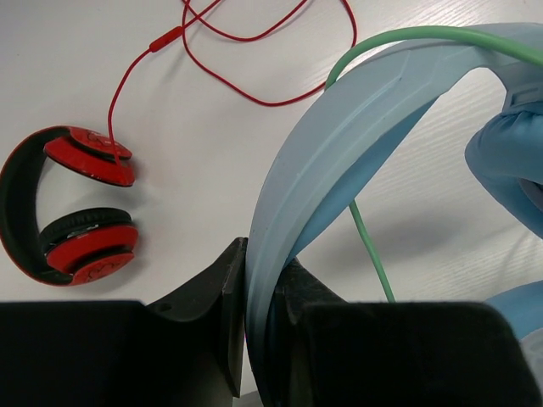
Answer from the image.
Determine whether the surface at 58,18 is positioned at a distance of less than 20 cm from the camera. No.
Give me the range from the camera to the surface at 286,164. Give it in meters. 0.113 m.
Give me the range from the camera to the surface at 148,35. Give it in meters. 0.370 m.
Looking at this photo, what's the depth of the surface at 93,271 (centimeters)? 32.1 cm.
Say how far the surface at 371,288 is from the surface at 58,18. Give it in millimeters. 476 mm.
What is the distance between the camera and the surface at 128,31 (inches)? 14.8 in.
